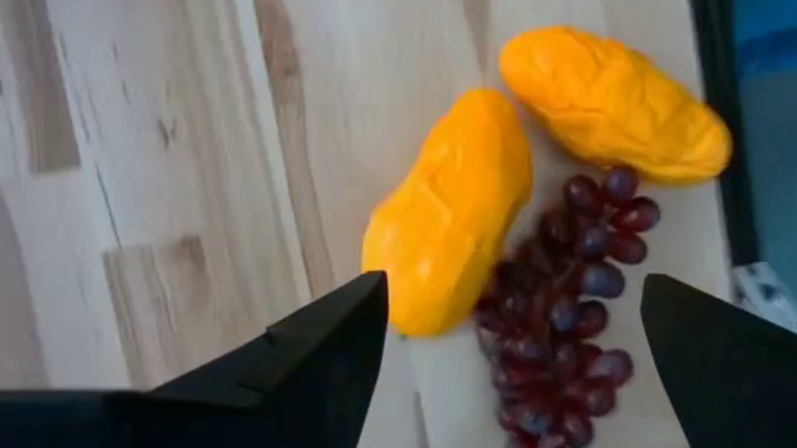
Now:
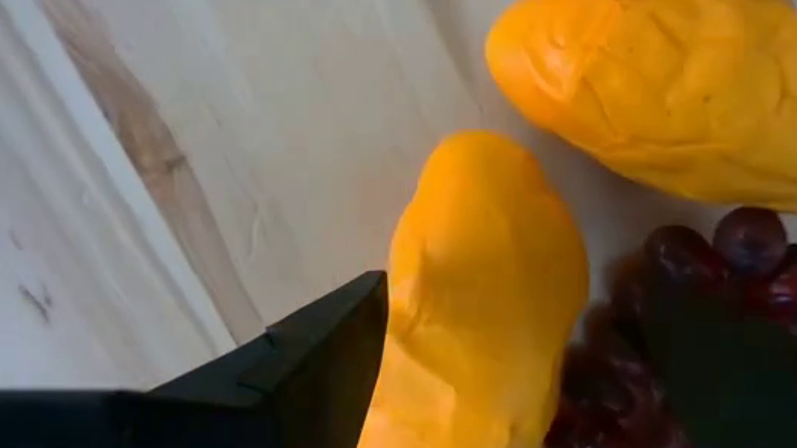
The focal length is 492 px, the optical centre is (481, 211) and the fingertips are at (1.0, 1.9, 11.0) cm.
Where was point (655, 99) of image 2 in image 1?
[585, 86]
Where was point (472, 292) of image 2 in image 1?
[474, 162]
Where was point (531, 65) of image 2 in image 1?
[526, 60]
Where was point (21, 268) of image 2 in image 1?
[164, 107]
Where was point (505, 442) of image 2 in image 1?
[472, 250]
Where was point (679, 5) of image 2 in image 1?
[603, 49]
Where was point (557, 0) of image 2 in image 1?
[547, 33]
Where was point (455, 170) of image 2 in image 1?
[475, 104]
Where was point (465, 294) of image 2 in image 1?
[469, 163]
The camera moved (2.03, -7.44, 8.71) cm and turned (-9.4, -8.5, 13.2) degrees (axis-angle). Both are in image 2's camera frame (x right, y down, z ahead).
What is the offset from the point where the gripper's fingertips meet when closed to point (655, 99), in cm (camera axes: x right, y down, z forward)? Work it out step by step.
Same point in image 1: (585, 86)
Lens distortion: small
Without the rotation = (585, 86) rotated by (9.4, 8.5, -13.2) degrees = (628, -43)
Parallax in y = -43 - 99 = -142 px
Pixels from centre = -43 - 211 = -254 px
Depth = (focal length · move down - pixels from centre · move ahead) / parallax = (492 · (-7.44) - (-254) · 8.71) / (-142) = (-3660.48 - (-2212.34)) / (-142) = -1448.14 / (-142) = 10.2 cm
Right of the camera = (x - centre x) · depth / focal length = (655 - 481) · 10.2 / 492 = 3.6 cm
Down from the camera = (y - centre y) · depth / focal length = (99 - 211) · 10.2 / 492 = -2.3 cm
Offset = (right, down, depth) - fingertips = (3.6, -2.3, 10.2) - (1.0, 1.9, 11.0) = (2.6, -4.2, -0.8) cm
Between the fingers? no
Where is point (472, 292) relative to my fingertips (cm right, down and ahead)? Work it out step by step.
Same point in image 1: (474, 162)
Lens distortion: small
Without the rotation = (474, 162) rotated by (9.4, 8.5, -13.2) degrees = (527, 73)
Parallax in y = 73 - 292 = -219 px
Pixels from centre = 73 - 211 = -138 px
Depth = (focal length · move down - pixels from centre · move ahead) / parallax = (492 · (-7.44) - (-138) · 8.71) / (-219) = (-3660.48 - (-1201.98)) / (-219) = -2458.5 / (-219) = 11.2 cm
Right of the camera = (x - centre x) · depth / focal length = (472 - 481) · 11.2 / 492 = -0.2 cm
Down from the camera = (y - centre y) · depth / focal length = (292 - 211) · 11.2 / 492 = 1.8 cm
Offset = (right, down, depth) - fingertips = (-0.2, 1.8, 11.2) - (1.0, 1.9, 11.0) = (-1.2, -0.1, 0.2) cm
Between the fingers? yes
